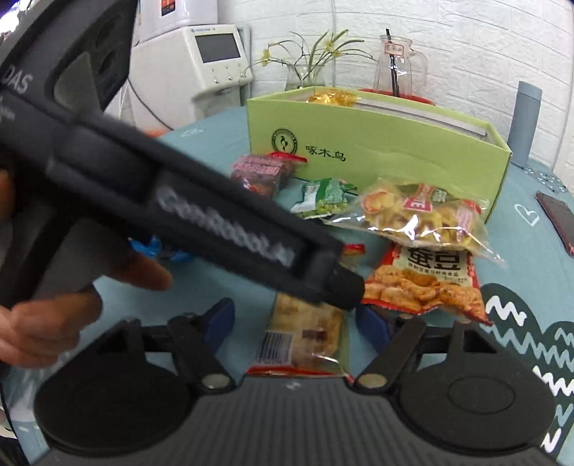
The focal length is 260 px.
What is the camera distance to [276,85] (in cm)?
77.3

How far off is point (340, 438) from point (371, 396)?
0.051ft

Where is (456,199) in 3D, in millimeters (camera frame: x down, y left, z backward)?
(-27, -111, -160)

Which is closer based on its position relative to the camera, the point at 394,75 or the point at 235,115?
the point at 394,75

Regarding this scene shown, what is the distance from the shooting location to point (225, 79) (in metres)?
0.683

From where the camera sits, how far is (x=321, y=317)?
13.7 cm

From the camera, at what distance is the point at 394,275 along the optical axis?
15.2 centimetres

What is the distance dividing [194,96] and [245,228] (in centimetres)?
77.8

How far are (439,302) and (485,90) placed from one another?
2.167 ft

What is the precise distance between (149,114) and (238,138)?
61.9 centimetres

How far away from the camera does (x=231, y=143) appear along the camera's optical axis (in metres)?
0.428

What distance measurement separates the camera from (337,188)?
22.2 cm

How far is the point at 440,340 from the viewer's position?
0.251 ft

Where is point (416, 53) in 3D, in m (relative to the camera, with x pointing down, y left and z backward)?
(-0.422, -0.272, -0.456)

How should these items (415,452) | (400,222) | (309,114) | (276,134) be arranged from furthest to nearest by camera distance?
(276,134), (309,114), (400,222), (415,452)

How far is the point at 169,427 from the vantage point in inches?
1.50

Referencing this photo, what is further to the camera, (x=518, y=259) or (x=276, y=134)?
(x=276, y=134)

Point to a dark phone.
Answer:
(558, 222)
